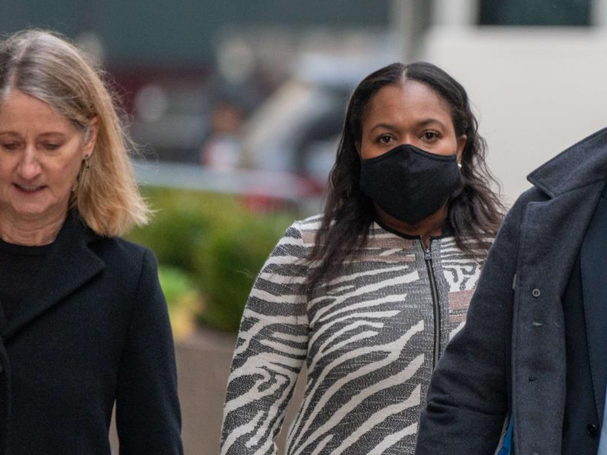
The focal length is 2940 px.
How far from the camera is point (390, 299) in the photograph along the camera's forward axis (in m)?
8.11

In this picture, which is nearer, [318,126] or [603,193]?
[603,193]

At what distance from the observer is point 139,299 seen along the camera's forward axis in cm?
759

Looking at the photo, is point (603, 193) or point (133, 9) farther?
point (133, 9)

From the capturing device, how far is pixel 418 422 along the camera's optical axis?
7.76 metres

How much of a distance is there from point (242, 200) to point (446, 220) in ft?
58.3

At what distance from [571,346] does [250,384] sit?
6.11 ft

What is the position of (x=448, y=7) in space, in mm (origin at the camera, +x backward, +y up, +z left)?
(-20241, 1516, -1003)

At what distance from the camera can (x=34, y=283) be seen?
7332 millimetres

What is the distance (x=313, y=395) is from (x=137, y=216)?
0.74m

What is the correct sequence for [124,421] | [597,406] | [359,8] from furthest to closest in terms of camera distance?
[359,8], [124,421], [597,406]

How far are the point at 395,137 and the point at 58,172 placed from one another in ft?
4.33

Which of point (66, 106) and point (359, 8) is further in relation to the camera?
point (359, 8)

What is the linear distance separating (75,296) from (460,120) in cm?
153

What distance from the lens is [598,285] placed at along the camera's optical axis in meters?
6.56

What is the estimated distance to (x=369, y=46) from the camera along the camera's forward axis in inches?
2404

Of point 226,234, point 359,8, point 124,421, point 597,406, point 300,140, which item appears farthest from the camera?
point 359,8

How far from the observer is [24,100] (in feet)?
23.8

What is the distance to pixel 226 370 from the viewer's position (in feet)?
55.6

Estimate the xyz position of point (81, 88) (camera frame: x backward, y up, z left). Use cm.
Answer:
(-744, 35, 56)

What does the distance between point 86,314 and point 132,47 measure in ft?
166

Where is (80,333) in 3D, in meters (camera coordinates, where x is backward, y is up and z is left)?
(-7.34, -0.26, 0.56)

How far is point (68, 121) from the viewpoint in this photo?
24.1ft
